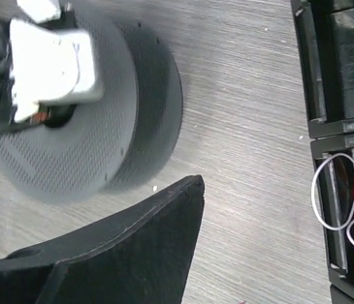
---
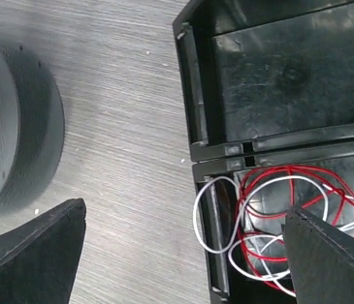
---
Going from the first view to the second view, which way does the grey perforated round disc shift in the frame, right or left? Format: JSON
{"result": "left"}

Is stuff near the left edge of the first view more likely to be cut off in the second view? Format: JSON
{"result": "yes"}

